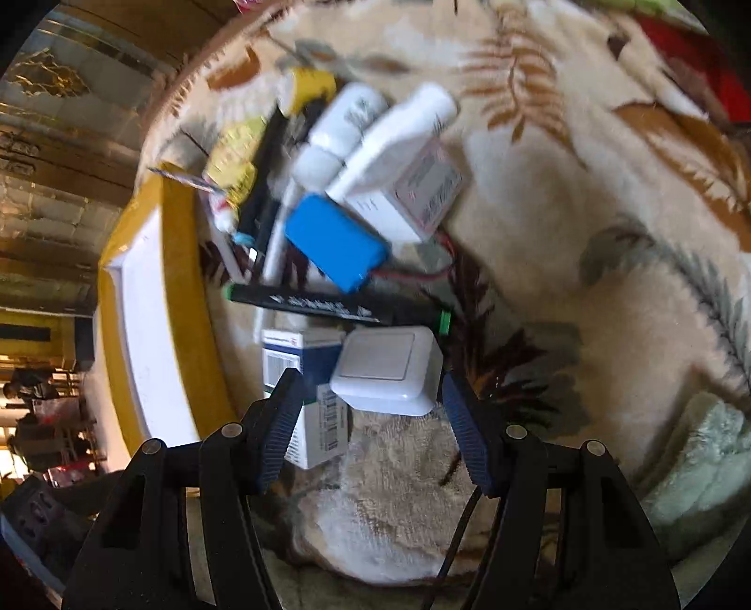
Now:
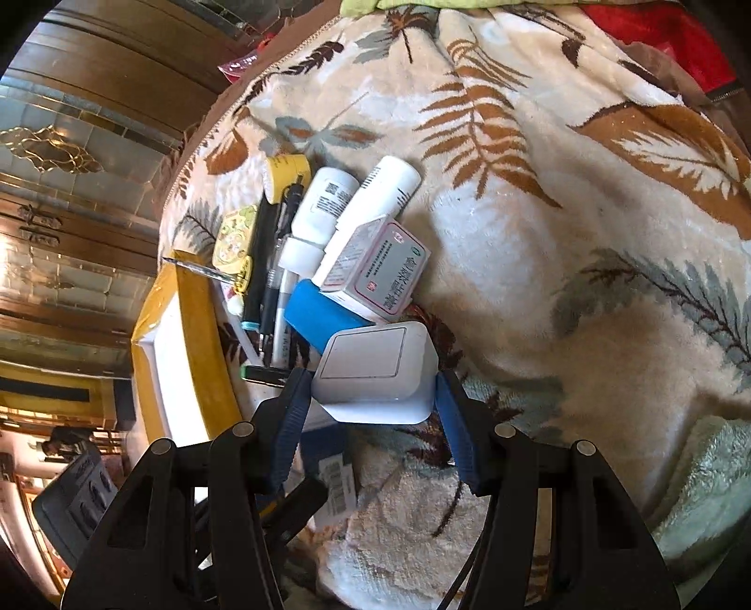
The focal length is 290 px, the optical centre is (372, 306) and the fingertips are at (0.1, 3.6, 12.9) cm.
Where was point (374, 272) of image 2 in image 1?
[417, 182]
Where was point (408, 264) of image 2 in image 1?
[446, 184]
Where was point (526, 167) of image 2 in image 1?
[564, 127]
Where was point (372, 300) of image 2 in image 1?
[409, 209]
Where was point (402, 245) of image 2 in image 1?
[444, 164]
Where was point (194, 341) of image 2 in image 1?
[172, 256]
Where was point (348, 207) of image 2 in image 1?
[374, 126]
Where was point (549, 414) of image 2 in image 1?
[566, 361]
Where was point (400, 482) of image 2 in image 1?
[411, 421]
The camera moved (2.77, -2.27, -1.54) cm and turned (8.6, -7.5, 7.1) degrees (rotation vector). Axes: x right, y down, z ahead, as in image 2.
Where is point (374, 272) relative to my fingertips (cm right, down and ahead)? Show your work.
Same point in image 1: (417, 182)
Lens distortion: small
With the camera's turn undone = (417, 182) rotated by (-8.6, 7.5, -7.1) degrees = (441, 222)
Shift in x = 441 − 374 = 67 px
Pixels from centre = 441 − 372 = 69 px
Depth = (focal length × move right − pixels from centre × move ahead) / shift = (290 × 2.77 − 69 × (-1.54)) / 67 = (803.3 − (-106.26)) / 67 = 909.56 / 67 = 13.6 cm
Right of the camera = (x − centre x) × depth / focal length = (374 − 372) × 13.6 / 290 = 0.1 cm
Down from the camera = (y − centre y) × depth / focal length = (272 − 306) × 13.6 / 290 = -1.6 cm
Offset = (right, down, depth) − fingertips = (0.1, -1.6, 13.6) − (0.1, 3.6, 12.9) = (0.0, -5.2, 0.7) cm
Between the fingers? no
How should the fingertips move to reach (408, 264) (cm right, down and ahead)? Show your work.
Same point in image 1: (446, 184)
Lens distortion: small
With the camera's turn undone = (446, 184) rotated by (-8.6, 7.5, -7.1) degrees = (470, 219)
Shift in x = 470 − 408 = 62 px
Pixels from centre = 470 − 372 = 98 px
Depth = (focal length × move right − pixels from centre × move ahead) / shift = (290 × 2.77 − 98 × (-1.54)) / 62 = (803.3 − (-150.92)) / 62 = 954.22 / 62 = 15.4 cm
Right of the camera = (x − centre x) × depth / focal length = (408 − 372) × 15.4 / 290 = 1.9 cm
Down from the camera = (y − centre y) × depth / focal length = (264 − 306) × 15.4 / 290 = -2.2 cm
Offset = (right, down, depth) − fingertips = (1.9, -2.2, 15.4) − (0.1, 3.6, 12.9) = (1.8, -5.8, 2.5) cm
Between the fingers? no
